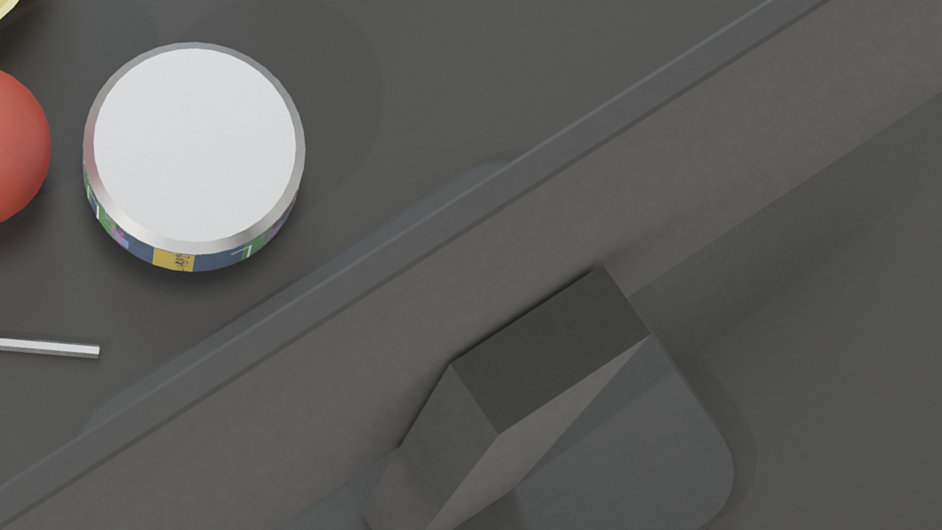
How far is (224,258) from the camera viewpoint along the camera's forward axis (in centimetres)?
107.8

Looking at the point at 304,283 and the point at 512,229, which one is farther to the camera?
the point at 304,283

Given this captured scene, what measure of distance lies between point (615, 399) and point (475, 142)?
0.119 metres

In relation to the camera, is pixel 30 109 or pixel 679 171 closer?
pixel 679 171

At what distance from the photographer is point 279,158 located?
107.4cm

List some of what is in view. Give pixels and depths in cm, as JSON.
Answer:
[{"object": "can", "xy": [193, 156], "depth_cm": 107.0}]

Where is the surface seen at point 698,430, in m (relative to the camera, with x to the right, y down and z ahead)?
(0.089, 0.065, 1.096)

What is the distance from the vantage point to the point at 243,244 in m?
1.068

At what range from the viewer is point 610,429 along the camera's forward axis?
3.582 ft

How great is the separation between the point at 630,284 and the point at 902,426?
0.218 m

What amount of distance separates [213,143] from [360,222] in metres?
0.072

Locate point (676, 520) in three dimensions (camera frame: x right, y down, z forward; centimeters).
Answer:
(8.0, 9.9, 108.6)

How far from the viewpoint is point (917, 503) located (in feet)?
3.647

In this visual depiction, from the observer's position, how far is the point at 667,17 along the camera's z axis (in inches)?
45.19

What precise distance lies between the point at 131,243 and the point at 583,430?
0.190 m

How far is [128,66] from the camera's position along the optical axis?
1.077 m

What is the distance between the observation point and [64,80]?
1107mm

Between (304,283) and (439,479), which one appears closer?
(439,479)
